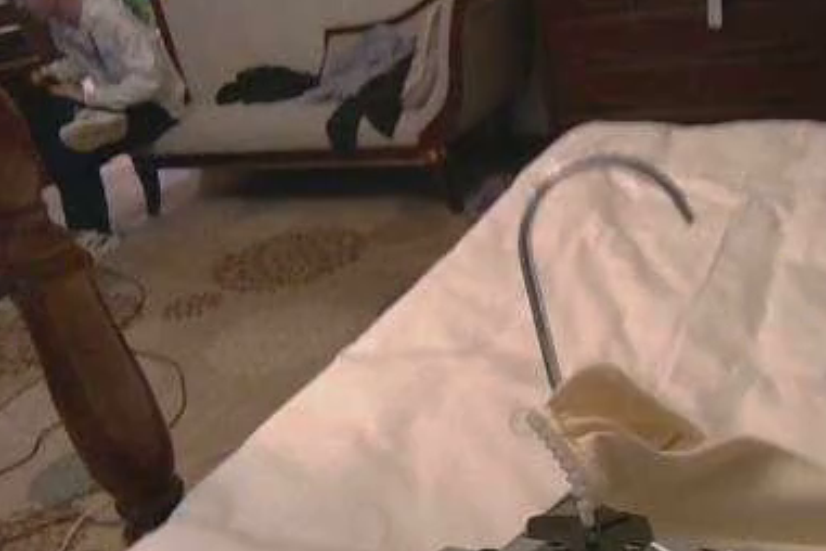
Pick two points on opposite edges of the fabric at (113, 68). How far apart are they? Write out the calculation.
Actual size ≈ 37.6 cm
Edge pixels: (91, 98), (147, 26)
Size in pixels = √((147 - 91)² + (98 - 26)²) = 91 px
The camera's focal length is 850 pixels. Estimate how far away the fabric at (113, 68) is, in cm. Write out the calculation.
Depth = focal length · actual size / size in pixels = 850 · 37.6 / 91 = 351.2 cm
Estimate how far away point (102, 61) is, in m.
3.480
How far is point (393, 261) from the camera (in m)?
3.041
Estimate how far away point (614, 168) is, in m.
1.546
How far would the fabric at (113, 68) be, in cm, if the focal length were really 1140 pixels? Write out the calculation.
Depth = focal length · actual size / size in pixels = 1140 · 37.6 / 91 = 471.0 cm
